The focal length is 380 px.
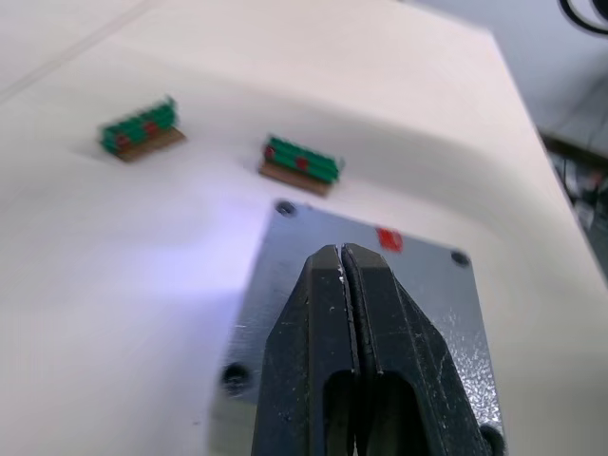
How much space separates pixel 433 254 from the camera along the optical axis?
145mm

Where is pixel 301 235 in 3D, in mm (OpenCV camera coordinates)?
(-1, 3, 136)

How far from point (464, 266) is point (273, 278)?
0.074m

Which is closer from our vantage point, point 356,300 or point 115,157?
point 356,300

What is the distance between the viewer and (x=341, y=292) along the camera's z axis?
71mm

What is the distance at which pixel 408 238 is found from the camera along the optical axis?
0.481 ft

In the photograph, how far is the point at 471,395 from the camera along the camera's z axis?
0.109 metres

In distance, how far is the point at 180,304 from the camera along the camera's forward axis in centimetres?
18.0

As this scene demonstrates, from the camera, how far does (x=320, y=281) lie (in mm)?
73

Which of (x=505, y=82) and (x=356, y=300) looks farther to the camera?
(x=505, y=82)

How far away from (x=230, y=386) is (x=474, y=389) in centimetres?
7.1

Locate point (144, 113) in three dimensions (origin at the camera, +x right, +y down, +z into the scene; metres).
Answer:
(-0.103, -0.073, 0.242)

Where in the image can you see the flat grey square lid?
[418,295]

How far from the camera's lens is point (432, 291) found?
132 mm

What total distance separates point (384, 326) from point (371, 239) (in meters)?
0.080

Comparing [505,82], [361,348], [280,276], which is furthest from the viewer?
[505,82]

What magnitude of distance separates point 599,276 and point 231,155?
276mm

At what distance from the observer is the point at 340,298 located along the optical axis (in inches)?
2.73
